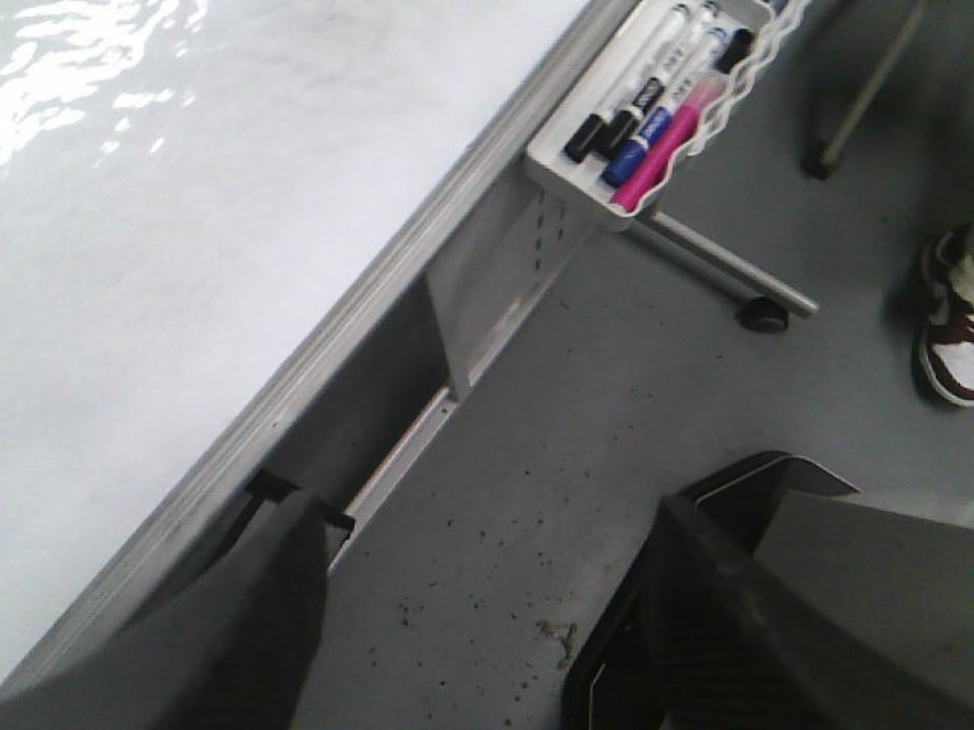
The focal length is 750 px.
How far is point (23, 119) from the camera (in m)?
0.214
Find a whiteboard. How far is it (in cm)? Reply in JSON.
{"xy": [183, 228], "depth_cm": 24.8}
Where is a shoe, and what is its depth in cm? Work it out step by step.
Location: (950, 306)
Opposite edges: (945, 236), (945, 399)
Size in the image = 399 - 236 = 163 px
Real size ≈ 24.2 cm
Distance from the camera = focal length · real size / size in the image = 750 · 24.2 / 163 = 111.3 cm
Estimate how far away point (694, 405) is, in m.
1.118
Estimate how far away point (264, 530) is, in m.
0.096
